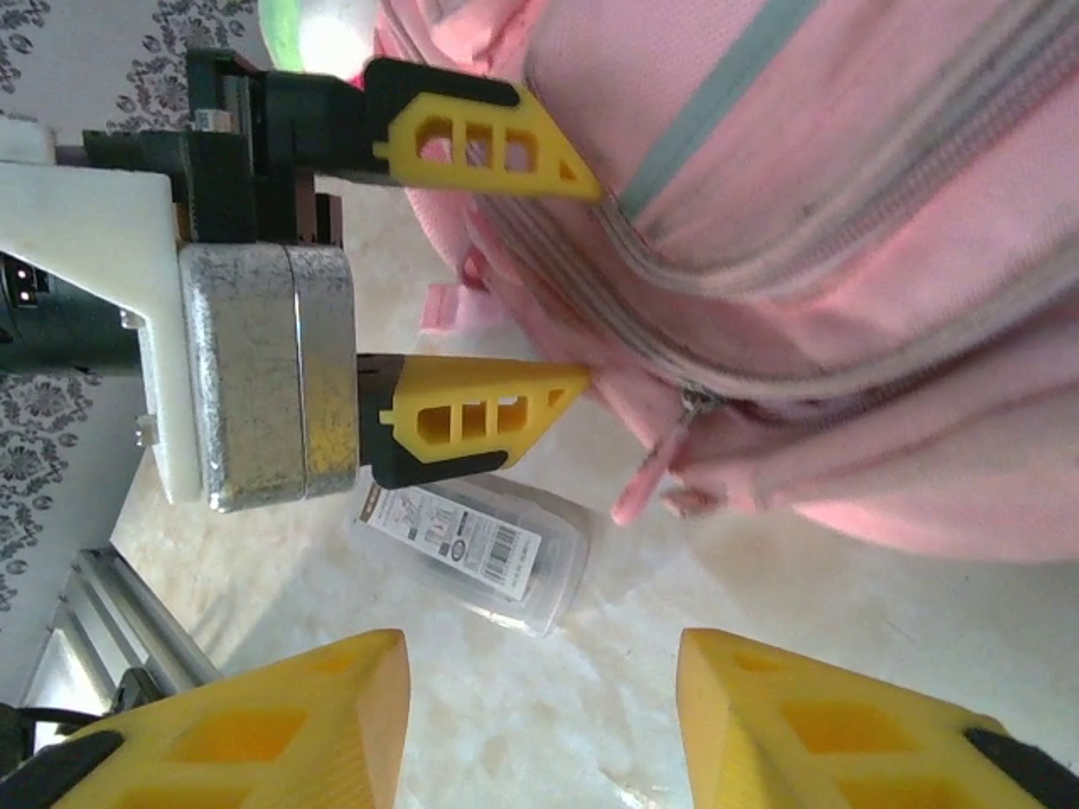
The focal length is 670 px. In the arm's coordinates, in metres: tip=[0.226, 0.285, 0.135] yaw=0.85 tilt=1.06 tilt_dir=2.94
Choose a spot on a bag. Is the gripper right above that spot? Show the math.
Bag: at (815, 290)
Spot straight below the gripper: (841, 677)
Error right in the image ~ 0.029 m (as if seen from straight overhead; perspective puts the point's pixel left of the landing spot)
Error up in the image ~ 0.081 m
Image right, in the arm's axes = (cos(yaw), sin(yaw)) = (cos(0.85), sin(0.85)) = (0.660, 0.751)
Image up, in the arm's axes = (-sin(yaw), cos(yaw)) = (-0.751, 0.660)
Move = error right * image right + error up * image up = 0.029 * (0.660, 0.751) + 0.081 * (-0.751, 0.660) = (-0.042, 0.075) m
New position = tip + move = (0.226, 0.285) + (-0.042, 0.075) = (0.184, 0.360) m
Length of the move = sqrt((-0.042)**2 + 0.075**2) = 0.086 m
Lined up (within 0.02 m)? 0.086 >= 0.02, so no
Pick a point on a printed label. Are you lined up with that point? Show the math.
Printed label: at (481, 546)
Spot straight below the gripper: (841, 677)
Error right in the image ~ -0.119 m
Error up in the image ~ 0.050 m
Image right, in the arm's axes = (cos(yaw), sin(yaw)) = (cos(0.85), sin(0.85)) = (0.660, 0.751)
Image up, in the arm's axes = (-sin(yaw), cos(yaw)) = (-0.751, 0.660)
Move = error right * image right + error up * image up = -0.119 * (0.660, 0.751) + 0.050 * (-0.751, 0.660) = (-0.116, -0.056) m
New position = tip + move = (0.226, 0.285) + (-0.116, -0.056) = (0.110, 0.229) m
Length of the move = sqrt((-0.116)**2 + (-0.056)**2) = 0.129 m
Lined up (within 0.02 m)? 0.129 >= 0.02, so no
